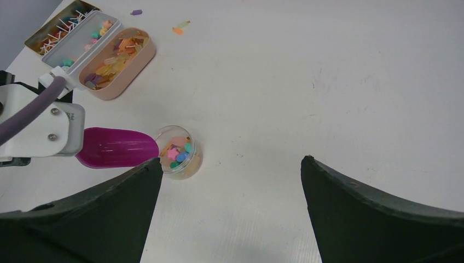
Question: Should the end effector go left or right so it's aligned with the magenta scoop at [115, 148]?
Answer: Left

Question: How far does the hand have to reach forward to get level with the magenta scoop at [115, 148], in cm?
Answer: 12.3 centimetres

